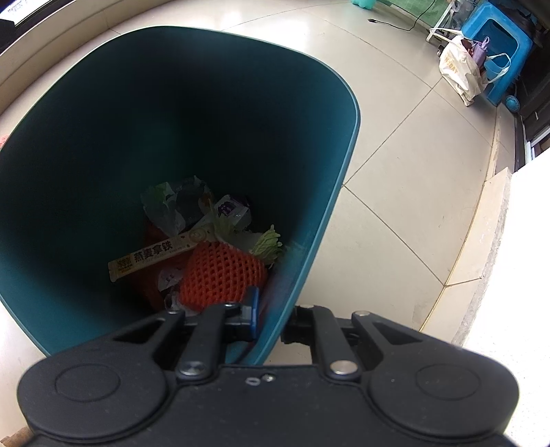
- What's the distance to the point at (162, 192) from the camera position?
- approx. 29.5 cm
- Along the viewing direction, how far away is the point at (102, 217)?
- approx. 22.1 cm
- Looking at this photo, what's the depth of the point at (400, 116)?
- approx. 52.6 cm
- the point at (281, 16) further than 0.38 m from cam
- yes
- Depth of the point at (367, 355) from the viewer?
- approx. 7.1 cm
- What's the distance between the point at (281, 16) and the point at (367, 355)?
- approx. 96.5 cm
